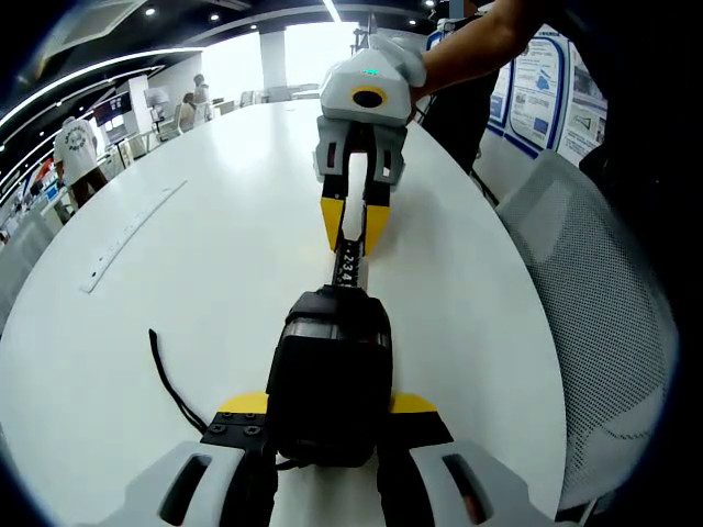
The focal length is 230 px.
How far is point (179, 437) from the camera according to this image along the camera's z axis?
11.1 centimetres

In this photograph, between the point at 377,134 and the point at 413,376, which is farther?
the point at 377,134

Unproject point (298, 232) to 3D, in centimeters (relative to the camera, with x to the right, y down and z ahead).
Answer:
(-4.3, -5.3, 25.5)

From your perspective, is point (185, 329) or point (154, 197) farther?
point (154, 197)

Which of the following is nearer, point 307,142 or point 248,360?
point 248,360

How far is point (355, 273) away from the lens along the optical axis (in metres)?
0.202

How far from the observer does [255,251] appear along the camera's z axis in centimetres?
23.4

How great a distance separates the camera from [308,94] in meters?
2.522

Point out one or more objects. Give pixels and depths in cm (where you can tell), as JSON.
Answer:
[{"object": "case", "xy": [331, 368], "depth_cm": 7.7}, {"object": "mesh chair", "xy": [582, 318]}, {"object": "blade", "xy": [348, 265], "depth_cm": 20.7}]

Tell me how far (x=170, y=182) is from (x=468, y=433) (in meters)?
0.626

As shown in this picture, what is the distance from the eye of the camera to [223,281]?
208 millimetres

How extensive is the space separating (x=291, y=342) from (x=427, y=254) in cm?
19.7

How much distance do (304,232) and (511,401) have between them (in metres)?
0.265

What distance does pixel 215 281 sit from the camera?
0.681ft

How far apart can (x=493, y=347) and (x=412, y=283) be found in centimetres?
9.7

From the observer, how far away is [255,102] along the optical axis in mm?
3579

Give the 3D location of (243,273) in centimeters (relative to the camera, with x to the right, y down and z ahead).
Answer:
(-9.1, -0.5, 21.4)

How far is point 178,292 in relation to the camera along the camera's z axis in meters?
0.197
